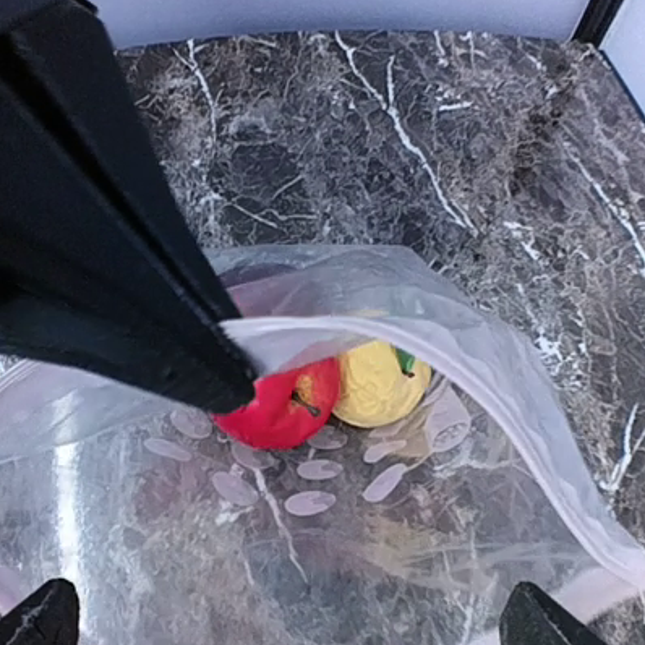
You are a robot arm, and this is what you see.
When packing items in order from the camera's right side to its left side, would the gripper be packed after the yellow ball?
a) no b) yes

b

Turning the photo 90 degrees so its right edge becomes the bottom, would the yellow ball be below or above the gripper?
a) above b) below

b

